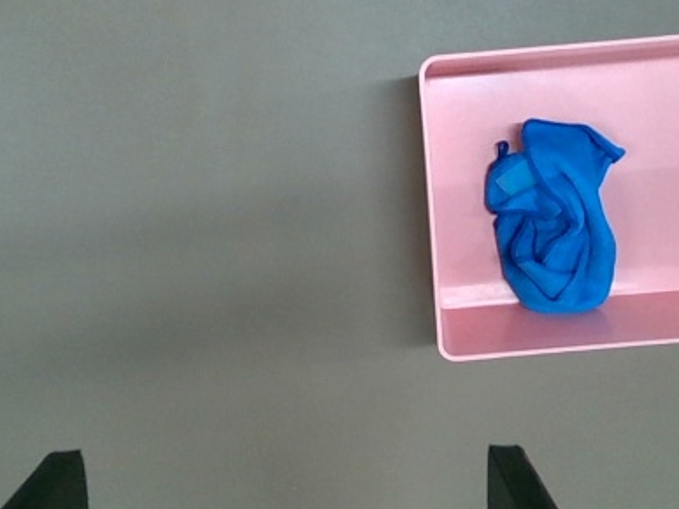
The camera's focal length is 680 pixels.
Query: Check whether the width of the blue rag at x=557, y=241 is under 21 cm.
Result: yes
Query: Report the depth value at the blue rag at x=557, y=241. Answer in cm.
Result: around 59.4 cm
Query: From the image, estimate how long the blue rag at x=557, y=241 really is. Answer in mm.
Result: around 166 mm
